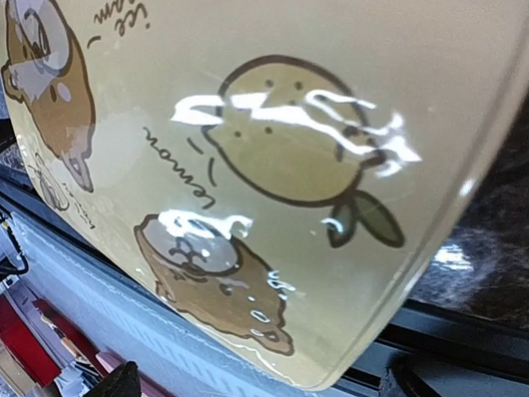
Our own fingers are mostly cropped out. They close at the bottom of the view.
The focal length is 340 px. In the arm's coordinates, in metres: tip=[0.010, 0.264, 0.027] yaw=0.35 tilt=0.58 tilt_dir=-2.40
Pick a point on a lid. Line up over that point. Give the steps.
Lid: at (270, 143)
Going straight down, the gripper lands at: (292, 340)
Offset right in the image ≈ -0.008 m
Offset up in the image ≈ 0.070 m
Image right, in the arm's axes = (cos(yaw), sin(yaw)) = (cos(0.35), sin(0.35)) = (0.939, 0.343)
Image up, in the arm's axes = (-sin(yaw), cos(yaw)) = (-0.343, 0.939)
Move = offset right × image right + offset up × image up = -0.008 × (0.939, 0.343) + 0.070 × (-0.343, 0.939) = (-0.032, 0.063) m
Target = tip + move = (0.010, 0.264) + (-0.032, 0.063) = (-0.022, 0.327) m
Distance to move = √((-0.032)² + 0.063²) = 0.071 m
Lined up before the move (within 0.02 m)? 0.071 ≥ 0.02, so no
